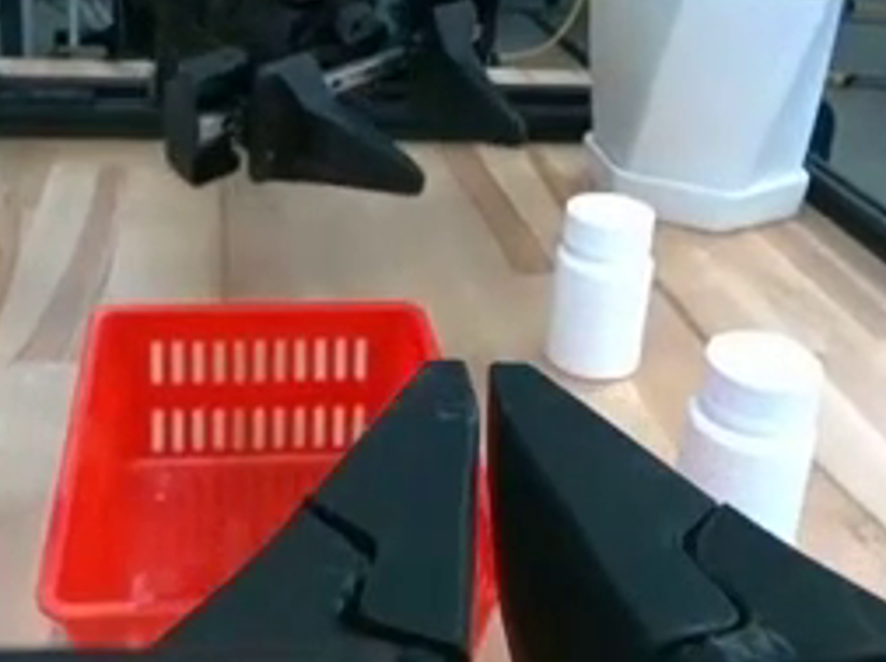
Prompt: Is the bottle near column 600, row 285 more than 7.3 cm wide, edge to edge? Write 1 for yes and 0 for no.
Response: 0

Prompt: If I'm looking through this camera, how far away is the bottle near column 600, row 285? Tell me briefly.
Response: Approximately 46.1 cm.

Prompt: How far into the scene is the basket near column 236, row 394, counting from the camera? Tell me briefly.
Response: Close to 39.9 cm.

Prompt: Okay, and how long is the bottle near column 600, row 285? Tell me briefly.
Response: 7.6 cm, roughly.

